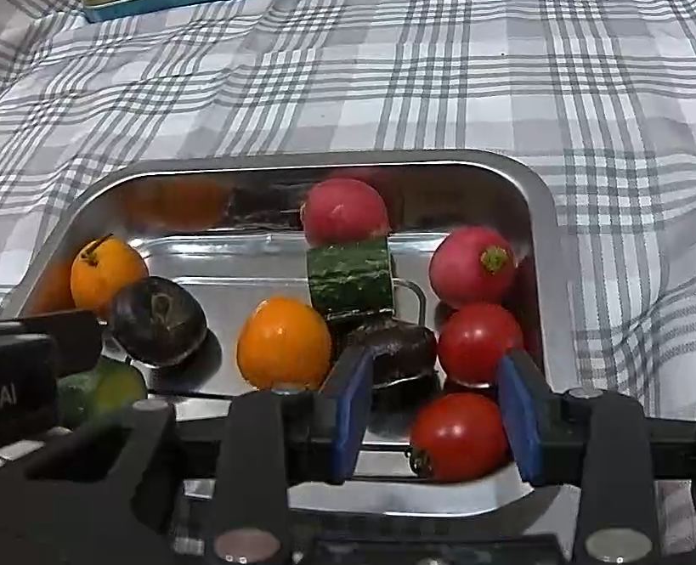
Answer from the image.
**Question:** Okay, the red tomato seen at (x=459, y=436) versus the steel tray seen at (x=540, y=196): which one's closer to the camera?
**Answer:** The red tomato.

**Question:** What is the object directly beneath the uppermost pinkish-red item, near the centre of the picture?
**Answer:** A piece of cucumber

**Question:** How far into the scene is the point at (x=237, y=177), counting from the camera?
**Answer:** 12.9 inches.

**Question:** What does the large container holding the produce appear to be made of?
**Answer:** It appears to be made of shiny metal, probably stainless steel.

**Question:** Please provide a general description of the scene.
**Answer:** An assortment of red, orange, green and dark-coloured produce rests in a shallow tray on a grey and white checked cloth. The dark jaws of a gripper, with blue pads on their inner faces, extend over the near side of the tray. Part of a blue object is visible at the upper left edge.

